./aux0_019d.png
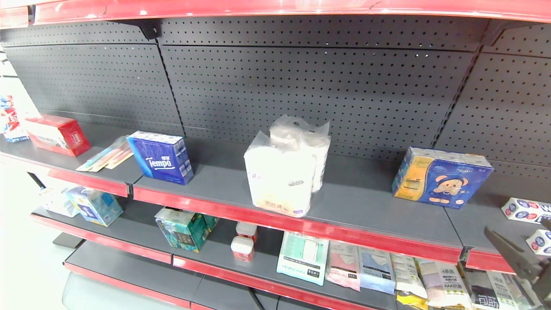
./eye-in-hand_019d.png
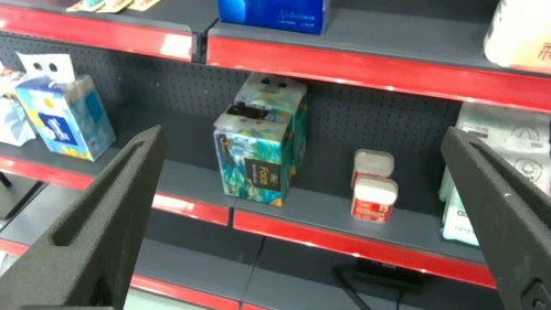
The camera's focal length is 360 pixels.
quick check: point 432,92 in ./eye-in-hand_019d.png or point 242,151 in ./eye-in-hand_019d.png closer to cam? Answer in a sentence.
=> Of point 432,92 in ./eye-in-hand_019d.png and point 242,151 in ./eye-in-hand_019d.png, the one in front from the camera's view is point 432,92 in ./eye-in-hand_019d.png.
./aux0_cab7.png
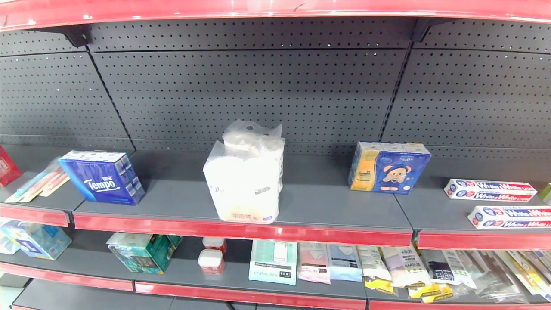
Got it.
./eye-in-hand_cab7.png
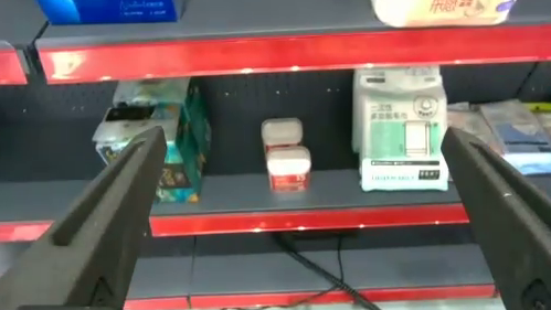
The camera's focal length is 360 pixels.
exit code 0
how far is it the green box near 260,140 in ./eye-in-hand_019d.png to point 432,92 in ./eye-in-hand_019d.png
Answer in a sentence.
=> The segment joining the green box near 260,140 in ./eye-in-hand_019d.png and point 432,92 in ./eye-in-hand_019d.png has a length of 30.2 centimeters.
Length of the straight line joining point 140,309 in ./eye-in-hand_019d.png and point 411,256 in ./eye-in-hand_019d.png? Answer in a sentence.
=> As the crow flies, point 140,309 in ./eye-in-hand_019d.png to point 411,256 in ./eye-in-hand_019d.png is 74.5 centimeters.
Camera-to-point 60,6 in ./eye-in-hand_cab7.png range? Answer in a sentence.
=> The depth of point 60,6 in ./eye-in-hand_cab7.png is 41.3 centimeters.
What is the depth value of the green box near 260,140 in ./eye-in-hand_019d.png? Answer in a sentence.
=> The green box near 260,140 in ./eye-in-hand_019d.png appears at a camera distance of 65.0 centimeters.
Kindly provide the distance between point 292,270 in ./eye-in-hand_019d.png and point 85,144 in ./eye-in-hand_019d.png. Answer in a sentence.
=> The Euclidean distance from point 292,270 in ./eye-in-hand_019d.png to point 85,144 in ./eye-in-hand_019d.png measures 62.0 centimeters.
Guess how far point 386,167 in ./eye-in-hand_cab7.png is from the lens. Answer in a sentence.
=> Point 386,167 in ./eye-in-hand_cab7.png is at a depth of 70.4 centimeters.
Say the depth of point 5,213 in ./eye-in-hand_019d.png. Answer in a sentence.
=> The estimated depth of point 5,213 in ./eye-in-hand_019d.png from the camera is 126.3 centimeters.
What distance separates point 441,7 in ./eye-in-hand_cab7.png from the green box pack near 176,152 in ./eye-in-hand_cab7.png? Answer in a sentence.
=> Taking depth into account, point 441,7 in ./eye-in-hand_cab7.png and the green box pack near 176,152 in ./eye-in-hand_cab7.png are 43.2 centimeters apart.
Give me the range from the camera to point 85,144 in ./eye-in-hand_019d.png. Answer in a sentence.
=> Point 85,144 in ./eye-in-hand_019d.png is at a depth of 80.7 centimeters.
